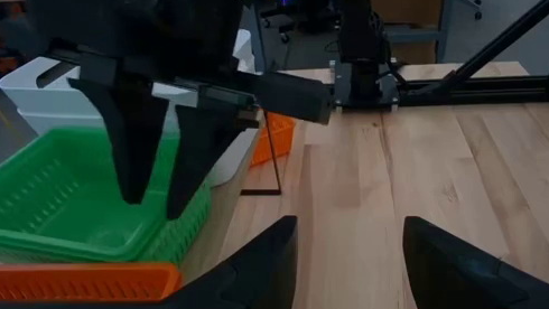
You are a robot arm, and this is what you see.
To get my fingers lined up with the green basket at (48, 214), which way and how far do I move sideways?
Answer:
Left by 249 millimetres
lateral delta fingertips to the orange basket at (42, 282)
Answer:
Left by 181 millimetres
Would you say the end effector should go up or down, in its camera view, to point directly at the orange basket at (42, 282)?
Answer:
Down
